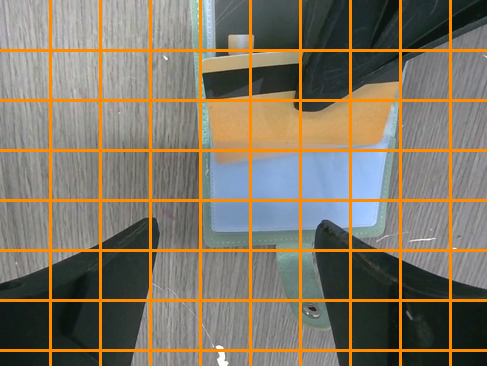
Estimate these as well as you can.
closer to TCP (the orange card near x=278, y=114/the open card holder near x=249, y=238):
the open card holder
